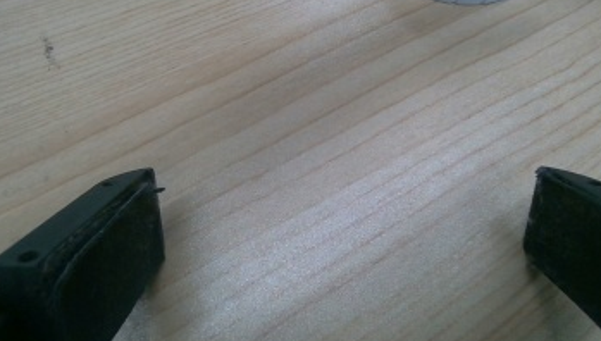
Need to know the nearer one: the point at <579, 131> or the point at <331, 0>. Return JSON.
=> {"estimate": "point at <579, 131>"}
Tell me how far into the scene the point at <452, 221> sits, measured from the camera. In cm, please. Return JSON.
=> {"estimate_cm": 9.8}
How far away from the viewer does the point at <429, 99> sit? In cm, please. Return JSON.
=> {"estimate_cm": 11.4}
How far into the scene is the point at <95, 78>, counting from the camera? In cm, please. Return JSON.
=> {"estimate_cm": 11.9}
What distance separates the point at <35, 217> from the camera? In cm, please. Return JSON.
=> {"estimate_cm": 9.9}
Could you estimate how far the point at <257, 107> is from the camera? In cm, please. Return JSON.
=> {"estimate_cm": 11.3}
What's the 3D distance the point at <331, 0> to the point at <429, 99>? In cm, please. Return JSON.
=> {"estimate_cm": 5.2}
